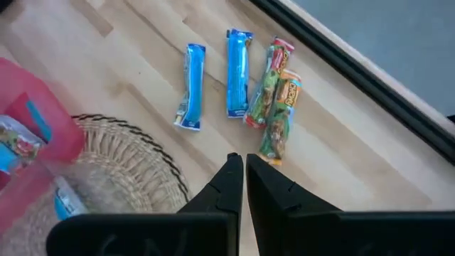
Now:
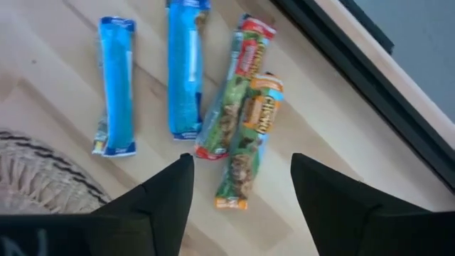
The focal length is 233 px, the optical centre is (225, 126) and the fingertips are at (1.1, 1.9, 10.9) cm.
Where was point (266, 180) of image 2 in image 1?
[294, 147]
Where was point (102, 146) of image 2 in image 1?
[180, 119]
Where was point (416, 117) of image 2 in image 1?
[394, 94]
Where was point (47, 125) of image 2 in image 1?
[140, 112]
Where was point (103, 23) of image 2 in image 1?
[188, 45]
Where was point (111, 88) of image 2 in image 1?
[192, 82]
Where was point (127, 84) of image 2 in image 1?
[200, 81]
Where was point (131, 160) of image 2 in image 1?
[196, 135]
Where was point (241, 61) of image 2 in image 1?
[274, 61]
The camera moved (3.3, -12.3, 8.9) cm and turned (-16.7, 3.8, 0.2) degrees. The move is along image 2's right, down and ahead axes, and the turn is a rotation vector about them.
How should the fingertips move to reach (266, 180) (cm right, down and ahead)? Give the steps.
Same point in image 1: (294, 147)
Lens distortion: small
Corrected for the turn = (294, 147) rotated by (16.7, -3.8, -0.2) degrees = (278, 78)
Shift in y = 78 - 180 = -102 px
Pixels from centre = 78 - 126 = -48 px
Depth = (focal length * move down - pixels from centre * move ahead) / shift = (233 * (-12.3) - (-48) * 8.9) / (-102) = (-2865.9 - (-427.2)) / (-102) = -2438.7 / (-102) = 23.9 cm
Right of the camera = (x - centre x) * depth / focal length = (266 - 225) * 23.9 / 233 = 4.2 cm
Down from the camera = (y - centre y) * depth / focal length = (180 - 126) * 23.9 / 233 = 5.5 cm
From the fingertips = (right, down, depth) - fingertips = (4.2, 5.5, 23.9) - (1.1, 1.9, 10.9) = (3.1, 3.6, 13.0) cm
Would the fingertips close on that exact spot? no
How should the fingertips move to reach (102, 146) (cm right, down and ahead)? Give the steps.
Same point in image 1: (180, 119)
Lens distortion: small
Corrected for the turn = (180, 119) rotated by (16.7, -3.8, -0.2) degrees = (161, 48)
Shift in y = 48 - 146 = -98 px
Pixels from centre = 48 - 126 = -78 px
Depth = (focal length * move down - pixels from centre * move ahead) / shift = (233 * (-12.3) - (-78) * 8.9) / (-98) = (-2865.9 - (-694.2)) / (-98) = -2171.7 / (-98) = 22.2 cm
Right of the camera: about -11.9 cm
Down from the camera: about 2.0 cm
From the fingertips = (right, down, depth) - fingertips = (-11.9, 2.0, 22.2) - (1.1, 1.9, 10.9) = (-13.0, 0.1, 11.3) cm
Would the fingertips close on that exact spot? no
